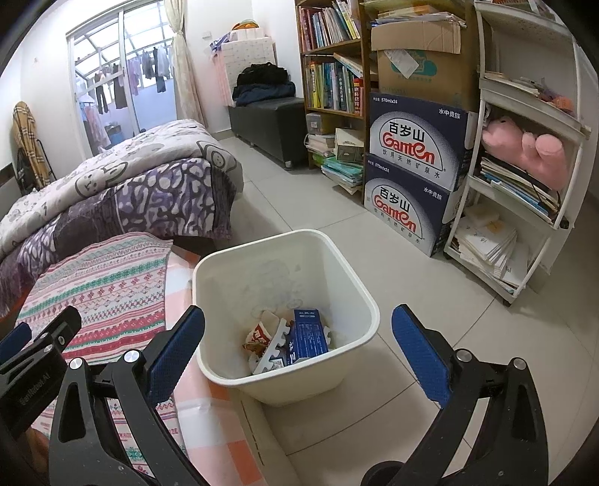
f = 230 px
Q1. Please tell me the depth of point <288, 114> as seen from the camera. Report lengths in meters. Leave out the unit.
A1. 1.059

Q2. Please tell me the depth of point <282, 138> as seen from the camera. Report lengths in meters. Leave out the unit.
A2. 1.138

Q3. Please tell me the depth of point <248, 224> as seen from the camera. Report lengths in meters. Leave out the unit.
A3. 0.896

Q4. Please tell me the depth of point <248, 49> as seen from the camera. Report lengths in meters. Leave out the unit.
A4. 1.418

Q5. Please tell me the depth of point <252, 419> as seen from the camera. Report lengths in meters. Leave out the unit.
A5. 0.267

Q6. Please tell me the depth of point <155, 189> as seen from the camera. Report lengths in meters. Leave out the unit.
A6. 0.484

